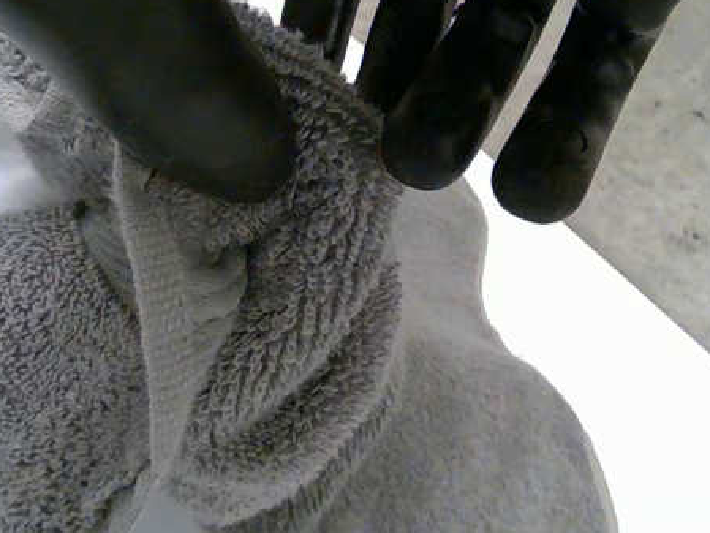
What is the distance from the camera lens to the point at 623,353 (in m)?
0.522

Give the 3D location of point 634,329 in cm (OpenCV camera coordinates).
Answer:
(25.4, 5.7, 57.1)

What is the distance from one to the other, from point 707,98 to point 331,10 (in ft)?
1.847

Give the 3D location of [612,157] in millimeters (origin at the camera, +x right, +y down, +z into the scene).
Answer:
(269, -114, 646)

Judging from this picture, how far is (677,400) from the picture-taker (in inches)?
19.98

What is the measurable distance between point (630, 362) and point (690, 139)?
241 millimetres

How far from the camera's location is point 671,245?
0.628 meters

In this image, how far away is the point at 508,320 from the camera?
46.3 centimetres

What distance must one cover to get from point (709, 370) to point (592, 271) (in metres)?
0.136

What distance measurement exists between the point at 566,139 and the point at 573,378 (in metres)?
0.371

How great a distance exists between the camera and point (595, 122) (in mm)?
110

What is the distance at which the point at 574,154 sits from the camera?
0.109 m

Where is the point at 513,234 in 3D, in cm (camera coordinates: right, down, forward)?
(15.0, -3.1, 59.2)

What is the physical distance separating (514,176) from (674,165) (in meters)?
0.584

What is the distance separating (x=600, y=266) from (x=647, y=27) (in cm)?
57.1

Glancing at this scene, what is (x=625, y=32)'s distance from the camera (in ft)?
0.365

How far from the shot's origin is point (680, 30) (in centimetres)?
58.7

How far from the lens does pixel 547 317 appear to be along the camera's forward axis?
1.635 ft
